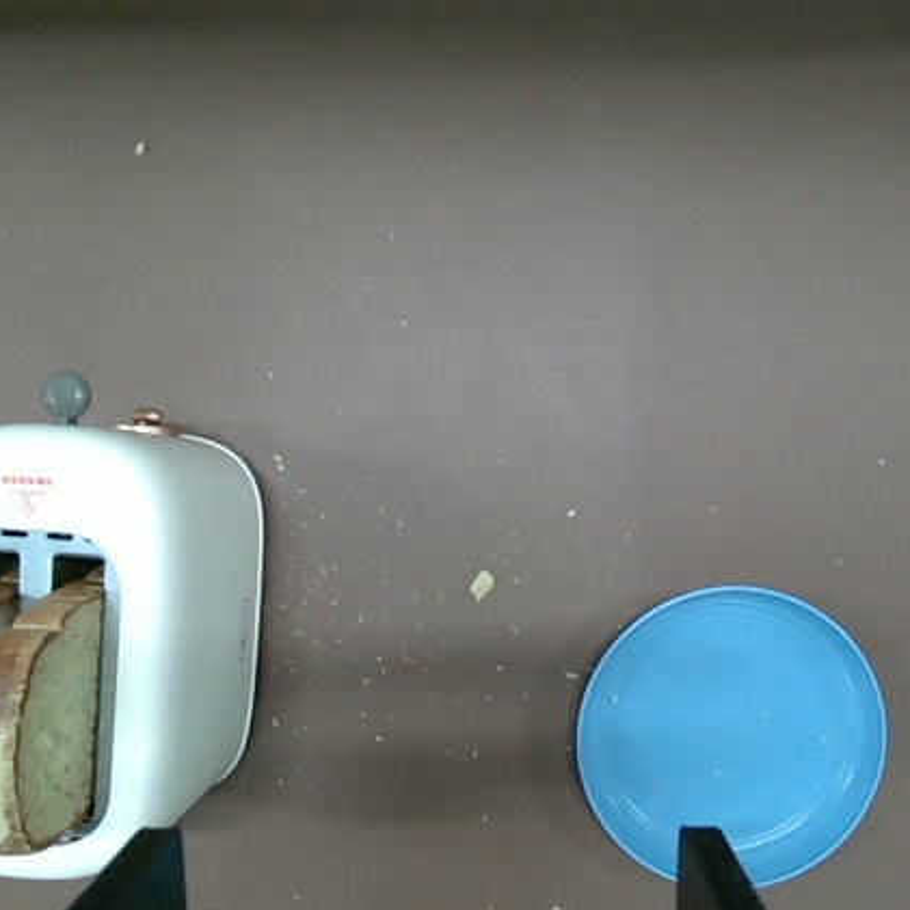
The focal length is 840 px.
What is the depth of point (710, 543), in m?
0.55
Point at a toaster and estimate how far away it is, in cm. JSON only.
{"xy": [141, 498], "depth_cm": 39.3}
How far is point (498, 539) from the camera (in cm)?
55.0
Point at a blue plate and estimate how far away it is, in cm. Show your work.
Location: (731, 712)
Opposite edges: (580, 720), (884, 748)
Apparent size = √((884 − 580)² + (748 − 720)²) = 305 px
Real size ≈ 19.5 cm
Distance from the camera = focal length × real size ÷ apparent size = 840 × 19.5 ÷ 305 = 53.7 cm
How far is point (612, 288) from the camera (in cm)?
54.1
